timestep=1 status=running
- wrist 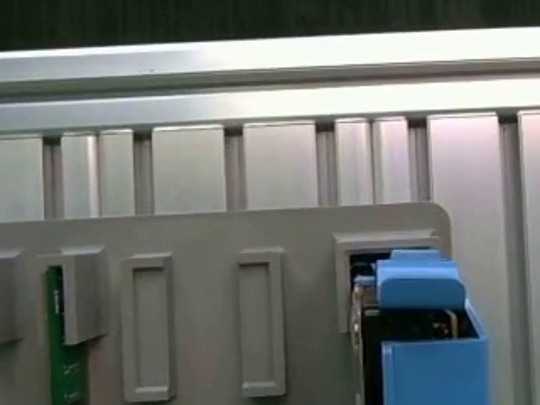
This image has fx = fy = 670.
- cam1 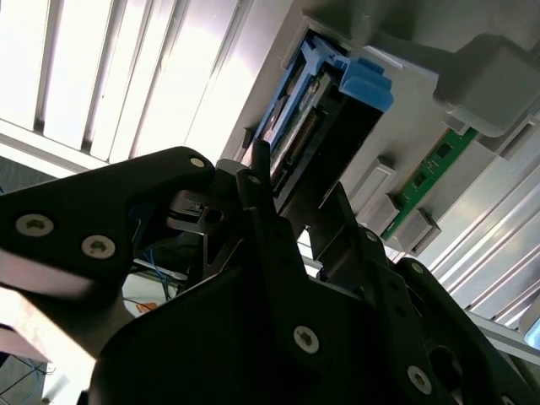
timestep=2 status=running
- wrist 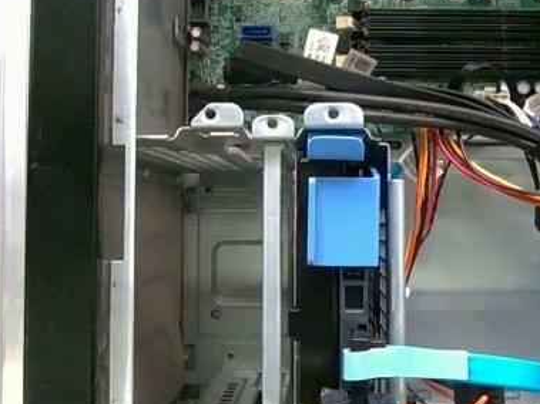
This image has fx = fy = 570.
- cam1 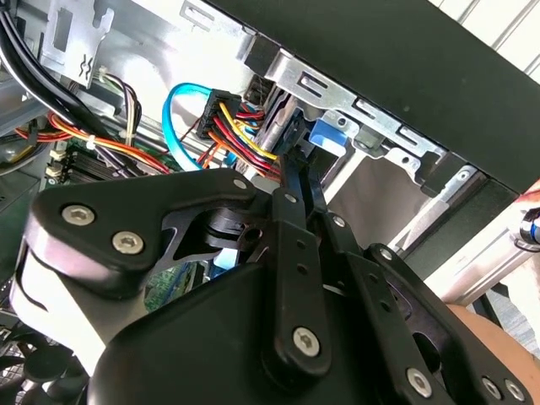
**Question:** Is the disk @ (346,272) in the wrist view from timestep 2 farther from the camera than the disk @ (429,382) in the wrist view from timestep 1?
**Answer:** yes

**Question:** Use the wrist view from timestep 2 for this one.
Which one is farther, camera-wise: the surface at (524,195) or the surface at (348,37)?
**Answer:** surface at (348,37)

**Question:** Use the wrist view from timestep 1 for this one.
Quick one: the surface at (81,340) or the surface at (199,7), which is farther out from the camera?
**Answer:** surface at (199,7)

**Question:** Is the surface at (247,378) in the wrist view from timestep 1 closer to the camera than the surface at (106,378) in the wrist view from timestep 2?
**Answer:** no

